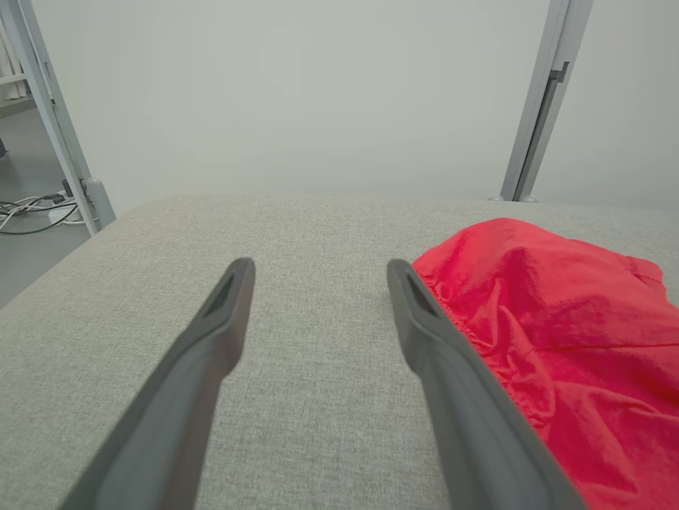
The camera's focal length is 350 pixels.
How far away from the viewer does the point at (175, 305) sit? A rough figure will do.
29cm
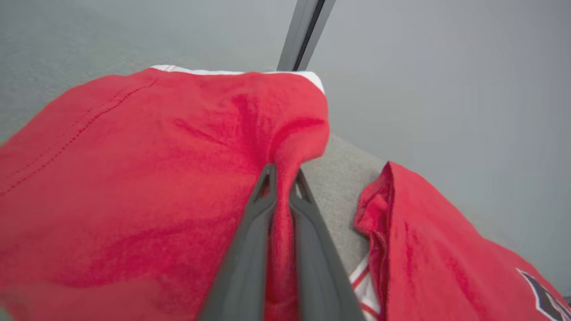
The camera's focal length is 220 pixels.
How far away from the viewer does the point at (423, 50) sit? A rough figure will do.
38cm
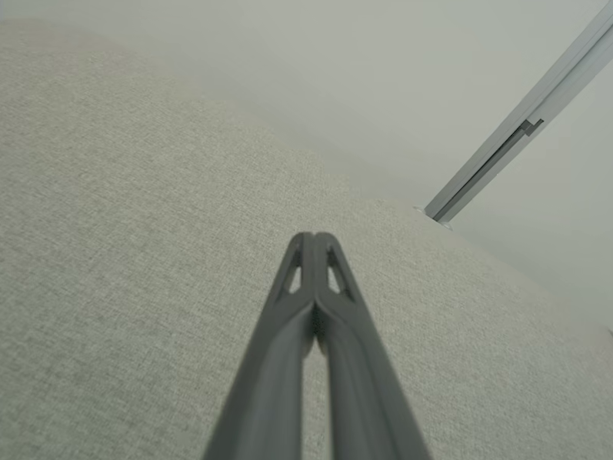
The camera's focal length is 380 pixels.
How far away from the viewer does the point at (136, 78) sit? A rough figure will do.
38cm
